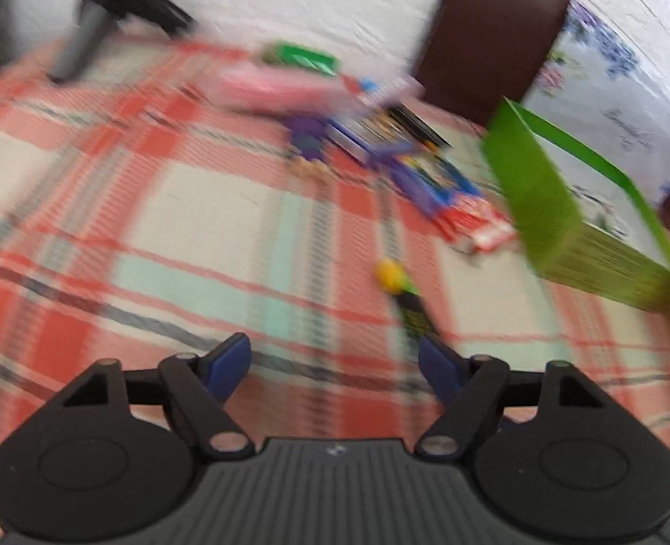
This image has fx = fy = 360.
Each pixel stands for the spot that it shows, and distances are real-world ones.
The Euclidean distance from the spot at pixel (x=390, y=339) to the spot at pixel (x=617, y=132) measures 0.588m.
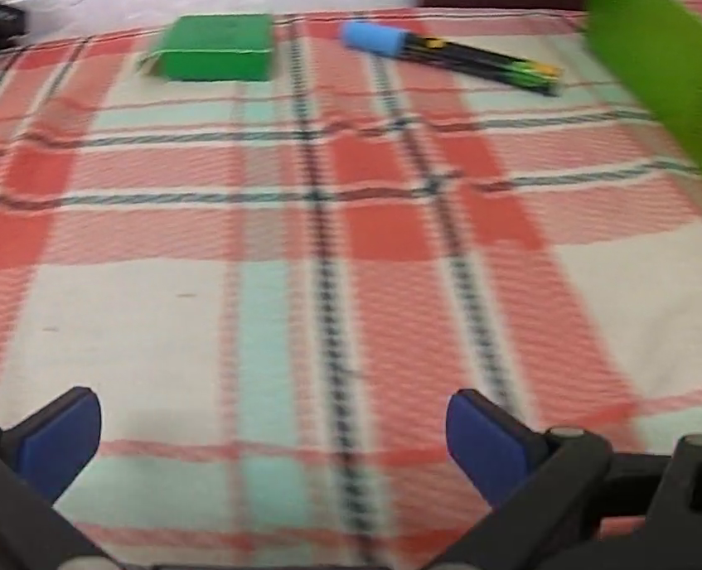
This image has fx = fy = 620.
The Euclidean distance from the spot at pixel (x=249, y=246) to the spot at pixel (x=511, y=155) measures 0.130m.
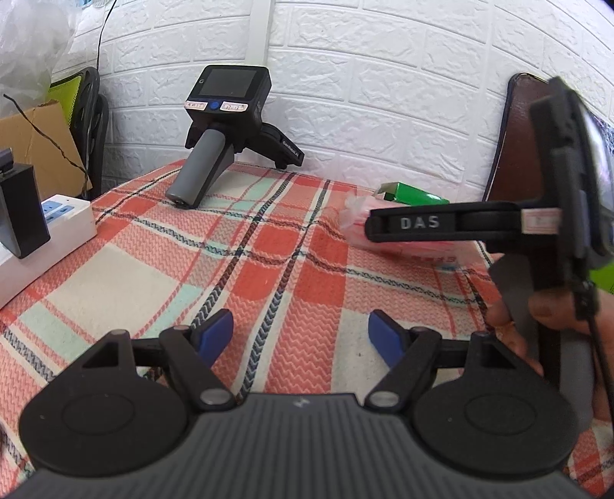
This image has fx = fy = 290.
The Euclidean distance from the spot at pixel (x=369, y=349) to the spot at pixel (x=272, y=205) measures 0.183m.
